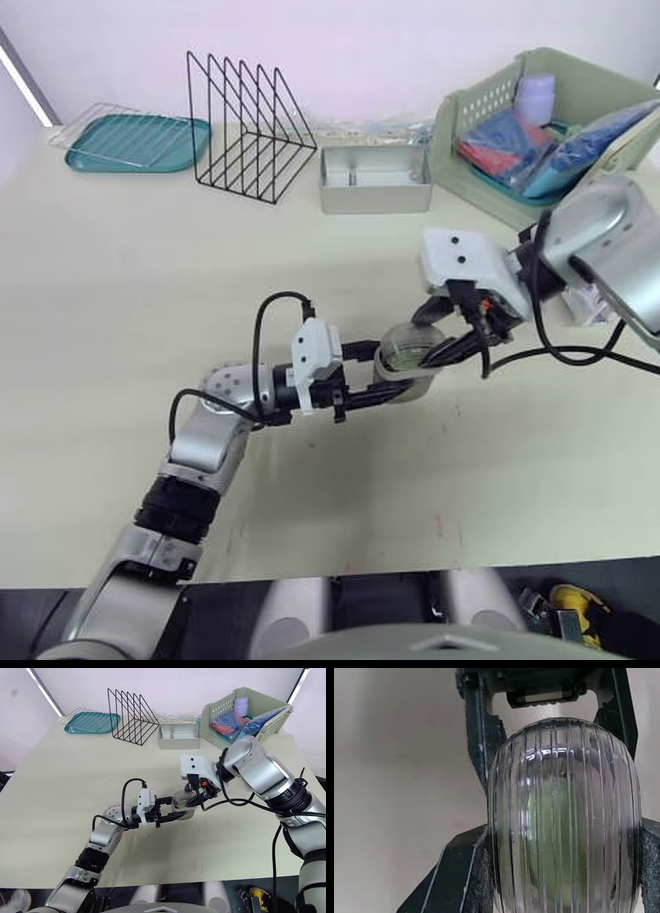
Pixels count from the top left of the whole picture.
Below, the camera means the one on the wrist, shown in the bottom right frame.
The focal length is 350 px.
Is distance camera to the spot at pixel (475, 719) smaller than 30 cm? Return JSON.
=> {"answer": true}
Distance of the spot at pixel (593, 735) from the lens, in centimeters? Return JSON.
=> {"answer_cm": 9.4}
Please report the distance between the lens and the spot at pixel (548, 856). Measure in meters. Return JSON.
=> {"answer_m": 0.085}
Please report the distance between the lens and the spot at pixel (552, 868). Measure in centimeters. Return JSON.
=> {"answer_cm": 8.5}
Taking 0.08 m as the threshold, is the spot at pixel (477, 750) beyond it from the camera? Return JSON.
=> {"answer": true}
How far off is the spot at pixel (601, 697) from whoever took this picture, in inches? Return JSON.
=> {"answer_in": 6.0}
